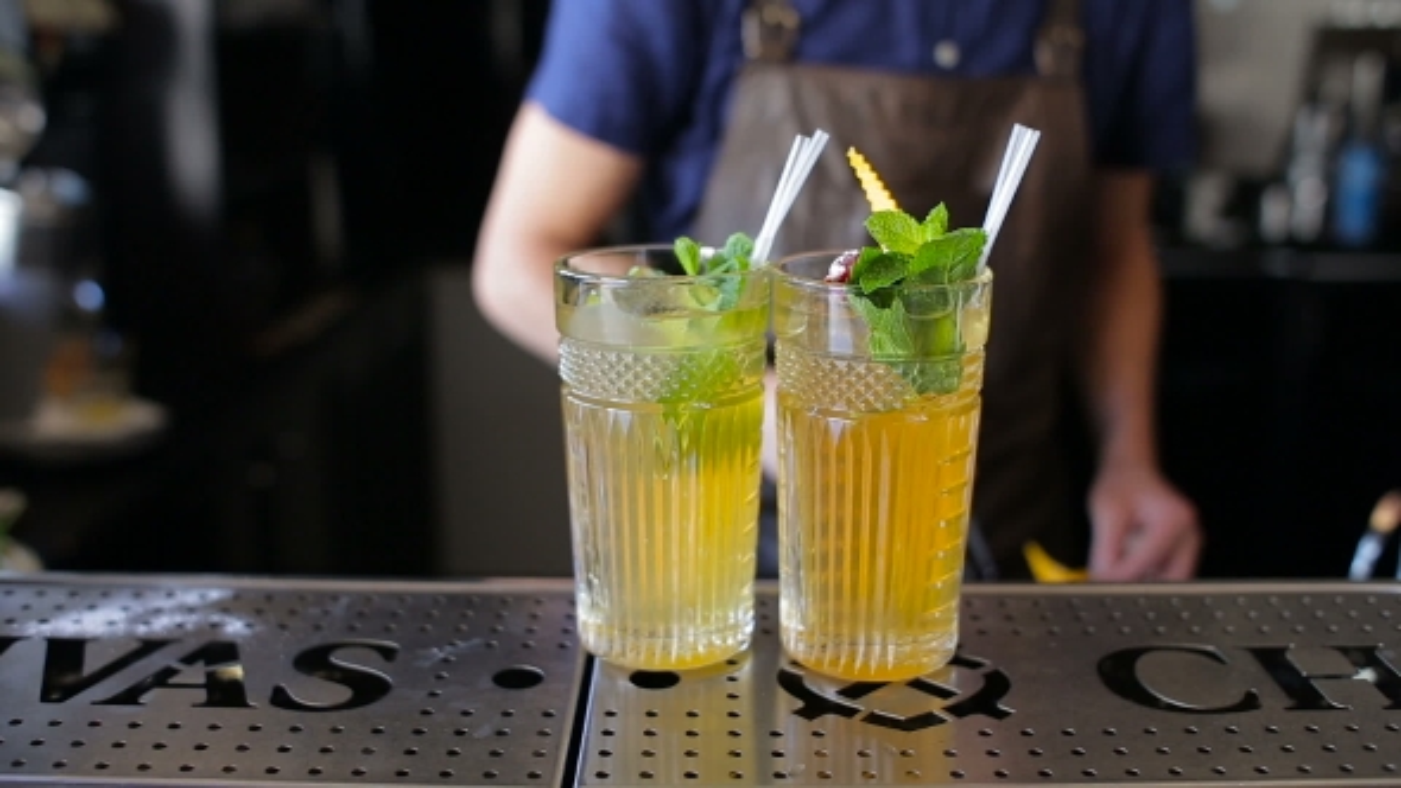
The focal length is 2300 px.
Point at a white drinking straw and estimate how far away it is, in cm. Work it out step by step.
Location: (1008, 183)
Endpoints: (979, 269), (1027, 129)
Apparent size = √((1027 - 979)² + (269 - 129)²) = 148 px
True size ≈ 5.1 cm
Distance = focal length × true size / apparent size = 2300 × 5.1 / 148 = 79.3 cm
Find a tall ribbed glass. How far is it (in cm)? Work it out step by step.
Location: (875, 473)
Endpoints: (832, 255), (870, 677)
Apparent size = √((870 - 832)² + (677 - 255)²) = 424 px
True size ≈ 15.4 cm
Distance = focal length × true size / apparent size = 2300 × 15.4 / 424 = 83.5 cm
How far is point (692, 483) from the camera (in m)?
0.842
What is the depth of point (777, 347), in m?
0.841
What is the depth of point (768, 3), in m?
1.218
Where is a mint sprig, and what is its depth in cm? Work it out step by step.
Location: (915, 304)
Endpoints: (913, 217), (920, 392)
Apparent size = √((920 - 913)² + (392 - 217)²) = 175 px
True size ≈ 6.1 cm
Distance = focal length × true size / apparent size = 2300 × 6.1 / 175 = 80.2 cm
